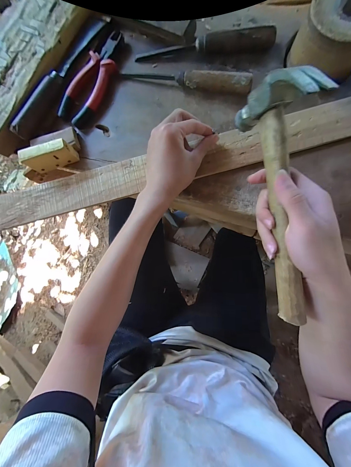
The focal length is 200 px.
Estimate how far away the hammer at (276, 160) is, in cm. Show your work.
Opposite edges: (313, 66), (279, 317)
True size parallel to the image plane: about 28.5 cm
Apparent size = sqrt((313 - 279)^2 + (317 - 66)^2) = 253 px
Depth = focal length * true size / apparent size = 200 * 28.5 / 253 = 22.5 cm
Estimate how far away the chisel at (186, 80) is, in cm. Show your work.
Opposite edges: (119, 74), (252, 84)
True size parallel to the image plane: about 22.3 cm
Apparent size = sqrt((252 - 119)^2 + (84 - 74)^2) = 133 px
Depth = focal length * true size / apparent size = 200 * 22.3 / 133 = 33.5 cm
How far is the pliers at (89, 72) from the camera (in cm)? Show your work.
Opposite edges: (120, 31), (68, 121)
True size parallel to the image plane: about 18.9 cm
Apparent size = sqrt((120 - 68)^2 + (121 - 31)^2) = 104 px
Depth = focal length * true size / apparent size = 200 * 18.9 / 104 = 36.3 cm
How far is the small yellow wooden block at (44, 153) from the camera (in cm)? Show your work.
Opposite edges: (21, 164), (74, 149)
True size parallel to the image plane: about 9.2 cm
Apparent size = sqrt((74 - 21)^2 + (164 - 149)^2) = 55 px
Depth = focal length * true size / apparent size = 200 * 9.2 / 55 = 33.5 cm
